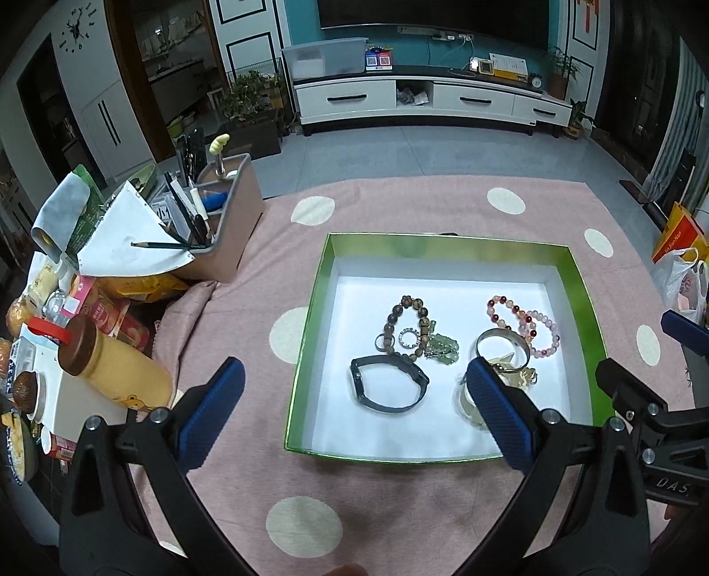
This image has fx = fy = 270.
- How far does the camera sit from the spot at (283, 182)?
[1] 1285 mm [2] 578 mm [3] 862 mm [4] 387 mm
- 1
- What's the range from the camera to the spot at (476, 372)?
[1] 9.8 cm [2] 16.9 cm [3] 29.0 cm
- 1
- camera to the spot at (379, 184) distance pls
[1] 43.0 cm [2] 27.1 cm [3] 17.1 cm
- 1
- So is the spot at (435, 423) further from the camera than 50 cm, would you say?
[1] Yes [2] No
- 2
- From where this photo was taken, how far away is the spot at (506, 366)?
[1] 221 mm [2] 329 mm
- 1
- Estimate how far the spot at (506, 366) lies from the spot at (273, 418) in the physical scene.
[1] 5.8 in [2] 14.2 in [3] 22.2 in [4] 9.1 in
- 4
